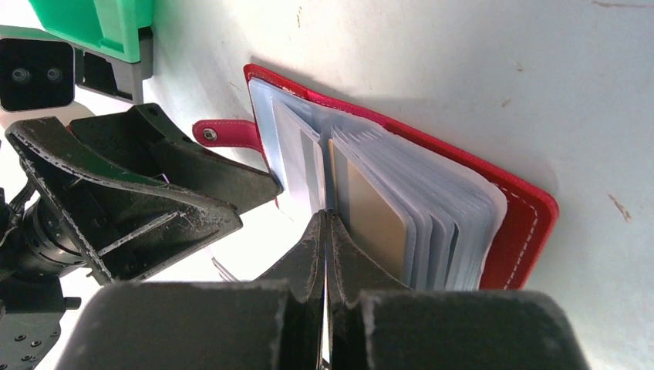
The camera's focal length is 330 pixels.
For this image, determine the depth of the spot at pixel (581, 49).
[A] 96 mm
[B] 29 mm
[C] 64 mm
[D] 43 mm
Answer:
C
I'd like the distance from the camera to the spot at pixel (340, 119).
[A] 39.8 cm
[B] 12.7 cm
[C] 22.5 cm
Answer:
B
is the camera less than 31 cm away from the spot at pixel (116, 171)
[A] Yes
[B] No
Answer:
A
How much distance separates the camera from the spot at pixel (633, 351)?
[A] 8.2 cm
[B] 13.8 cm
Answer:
A
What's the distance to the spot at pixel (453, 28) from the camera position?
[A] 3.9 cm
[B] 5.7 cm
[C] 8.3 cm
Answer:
C
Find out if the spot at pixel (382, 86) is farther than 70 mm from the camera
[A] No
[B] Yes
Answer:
B
